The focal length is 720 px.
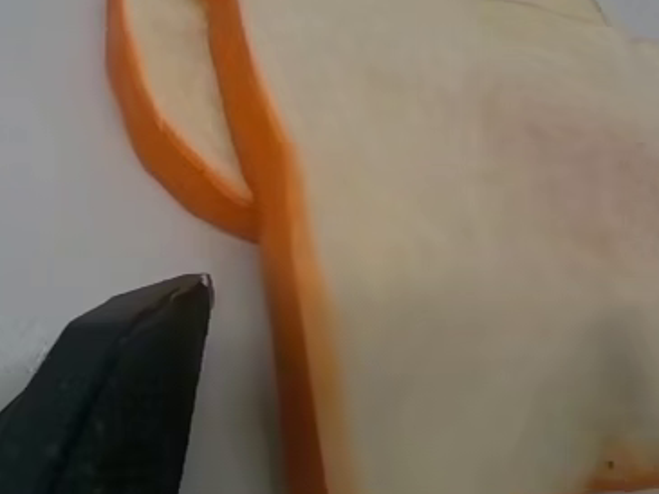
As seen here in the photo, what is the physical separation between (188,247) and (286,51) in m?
0.037

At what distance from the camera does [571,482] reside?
0.103 m

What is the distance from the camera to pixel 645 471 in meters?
0.109

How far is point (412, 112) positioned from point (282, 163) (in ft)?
0.101

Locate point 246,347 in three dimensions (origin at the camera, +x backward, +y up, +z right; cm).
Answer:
(-11.3, -1.6, -1.3)

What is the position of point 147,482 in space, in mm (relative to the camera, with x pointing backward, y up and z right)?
(-78, -25, -19)

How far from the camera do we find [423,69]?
13.6cm

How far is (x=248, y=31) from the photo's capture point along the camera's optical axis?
12.1 cm

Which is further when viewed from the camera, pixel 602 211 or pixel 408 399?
pixel 602 211

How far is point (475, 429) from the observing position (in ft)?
0.328

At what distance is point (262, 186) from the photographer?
0.112 metres

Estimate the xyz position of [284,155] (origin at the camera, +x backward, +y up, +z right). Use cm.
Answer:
(-11.0, 1.4, -0.7)

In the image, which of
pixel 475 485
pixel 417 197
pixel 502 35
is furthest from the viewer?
pixel 502 35

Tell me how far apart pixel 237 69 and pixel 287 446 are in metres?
0.062

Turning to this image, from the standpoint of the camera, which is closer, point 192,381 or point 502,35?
point 192,381

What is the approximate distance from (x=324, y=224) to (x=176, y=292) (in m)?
0.024

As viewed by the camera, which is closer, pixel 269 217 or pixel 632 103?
pixel 269 217

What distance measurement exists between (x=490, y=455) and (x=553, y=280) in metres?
0.036

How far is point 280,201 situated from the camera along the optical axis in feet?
0.353

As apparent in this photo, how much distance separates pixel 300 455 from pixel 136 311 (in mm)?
32

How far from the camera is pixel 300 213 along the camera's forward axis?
0.105m

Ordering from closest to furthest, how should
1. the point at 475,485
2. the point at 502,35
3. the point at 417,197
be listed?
the point at 475,485 < the point at 417,197 < the point at 502,35

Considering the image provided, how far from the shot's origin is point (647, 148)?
0.158 metres
